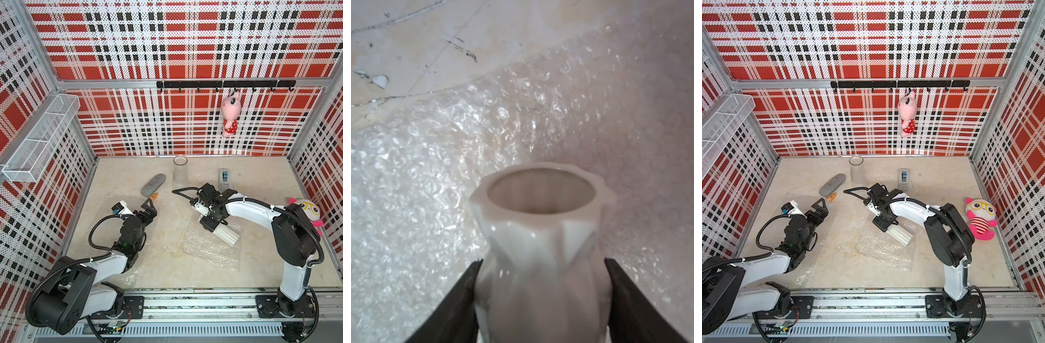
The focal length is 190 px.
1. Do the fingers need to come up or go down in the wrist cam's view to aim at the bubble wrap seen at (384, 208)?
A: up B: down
A
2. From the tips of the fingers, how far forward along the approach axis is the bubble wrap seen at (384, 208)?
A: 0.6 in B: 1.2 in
B
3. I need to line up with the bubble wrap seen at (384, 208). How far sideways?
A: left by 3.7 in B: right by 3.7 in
A
